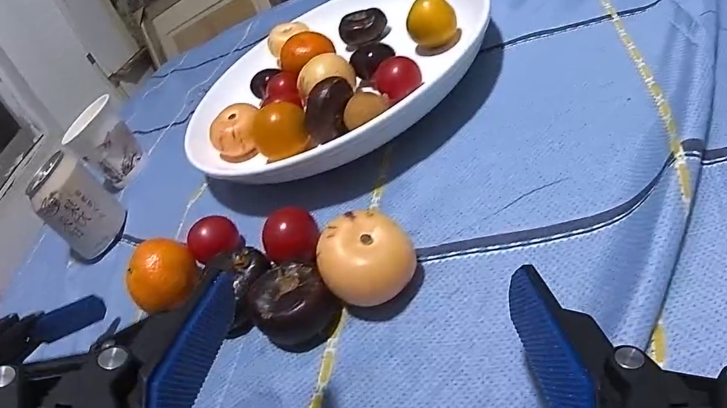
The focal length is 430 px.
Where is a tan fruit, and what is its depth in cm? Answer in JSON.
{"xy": [366, 258], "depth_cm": 16.2}
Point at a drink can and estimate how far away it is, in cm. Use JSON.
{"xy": [78, 208], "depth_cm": 29.4}
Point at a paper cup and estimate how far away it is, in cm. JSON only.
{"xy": [105, 139], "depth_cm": 36.7}
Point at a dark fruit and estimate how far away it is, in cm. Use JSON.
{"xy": [292, 301], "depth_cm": 17.1}
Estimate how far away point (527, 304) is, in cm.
10.2
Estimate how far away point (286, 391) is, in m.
0.161
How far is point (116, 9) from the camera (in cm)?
140.0
